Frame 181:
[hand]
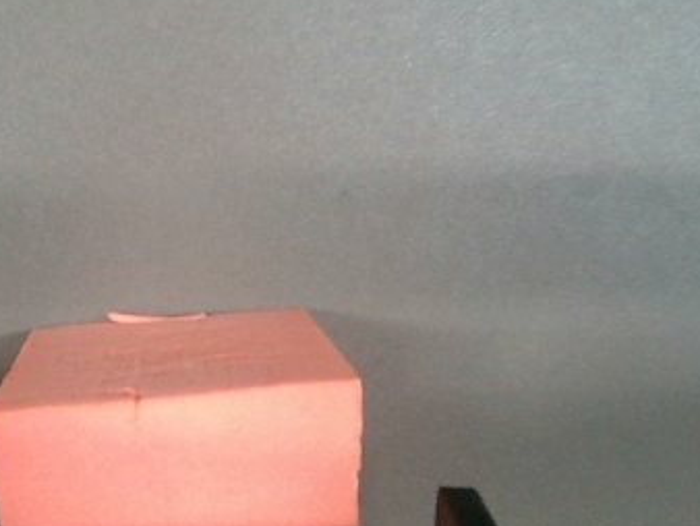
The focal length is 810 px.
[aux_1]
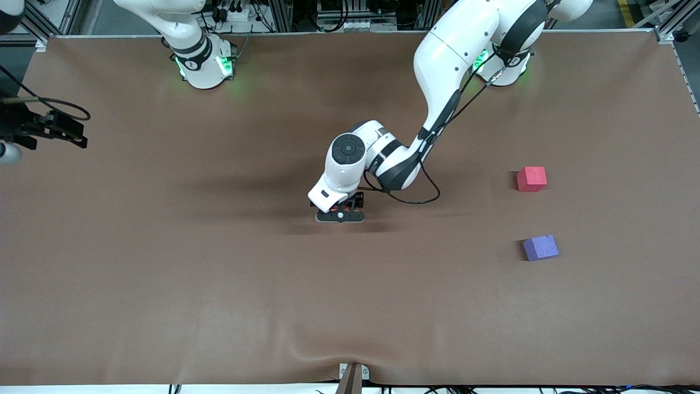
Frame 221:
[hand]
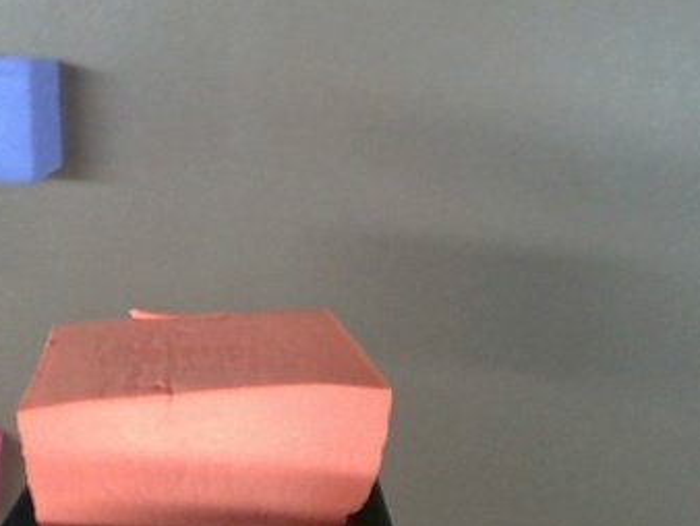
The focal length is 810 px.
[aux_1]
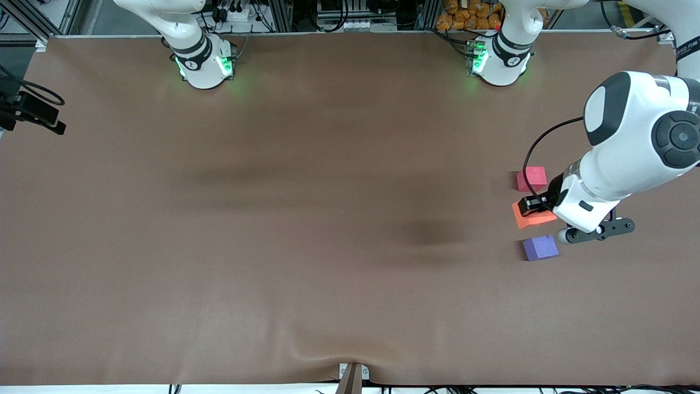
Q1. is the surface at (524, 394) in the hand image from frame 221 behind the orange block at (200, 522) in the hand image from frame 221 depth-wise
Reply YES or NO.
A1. YES

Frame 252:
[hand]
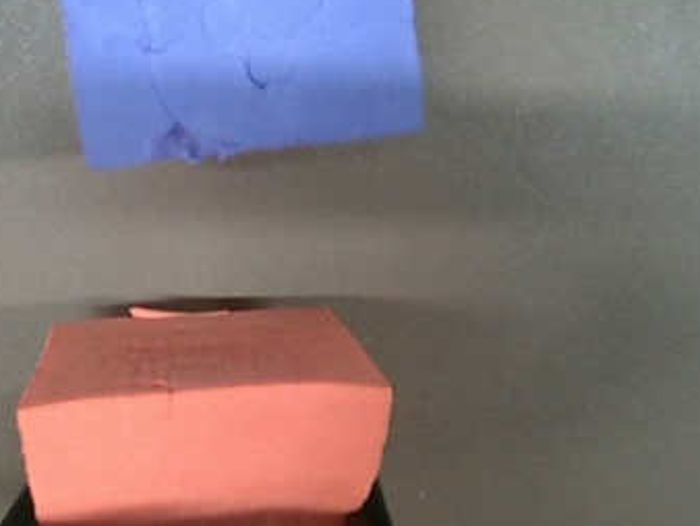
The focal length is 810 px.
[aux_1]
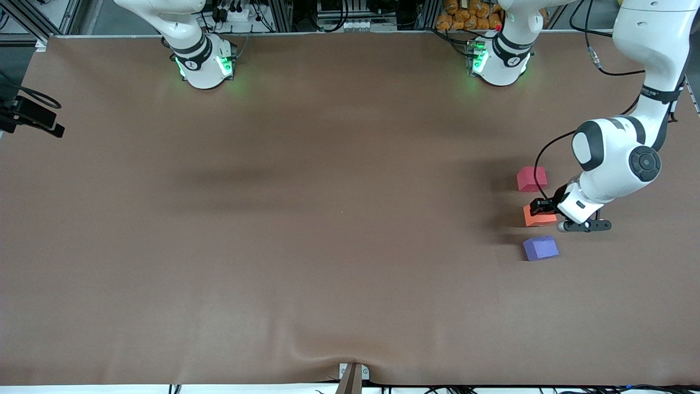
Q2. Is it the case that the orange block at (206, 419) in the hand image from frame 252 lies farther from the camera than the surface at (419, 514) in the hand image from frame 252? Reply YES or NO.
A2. NO

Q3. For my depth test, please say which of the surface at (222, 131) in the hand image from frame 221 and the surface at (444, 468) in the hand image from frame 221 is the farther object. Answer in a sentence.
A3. Depth comparison of the surface at (222, 131) in the hand image from frame 221 and the surface at (444, 468) in the hand image from frame 221: the farther is the surface at (444, 468) in the hand image from frame 221.

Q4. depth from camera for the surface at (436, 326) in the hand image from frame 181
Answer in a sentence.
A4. The surface at (436, 326) in the hand image from frame 181 lies at roughly 19.4 centimetres from the camera.

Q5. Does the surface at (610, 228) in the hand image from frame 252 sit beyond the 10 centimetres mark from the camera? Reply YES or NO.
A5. YES

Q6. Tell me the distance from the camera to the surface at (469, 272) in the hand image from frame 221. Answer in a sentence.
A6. Looking through the camera, the surface at (469, 272) in the hand image from frame 221 is about 46.4 centimetres away.

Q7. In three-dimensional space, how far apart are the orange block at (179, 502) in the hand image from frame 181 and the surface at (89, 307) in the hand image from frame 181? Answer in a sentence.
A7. In the real scene, the orange block at (179, 502) in the hand image from frame 181 and the surface at (89, 307) in the hand image from frame 181 are separated by 6.4 centimetres, point to point.

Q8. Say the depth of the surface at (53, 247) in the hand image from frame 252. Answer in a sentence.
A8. The camera is separated from the surface at (53, 247) in the hand image from frame 252 by 19.5 centimetres.

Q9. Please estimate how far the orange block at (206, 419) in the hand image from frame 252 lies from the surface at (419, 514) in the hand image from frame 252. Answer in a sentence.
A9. The distance of the orange block at (206, 419) in the hand image from frame 252 from the surface at (419, 514) in the hand image from frame 252 is about 11.8 centimetres.

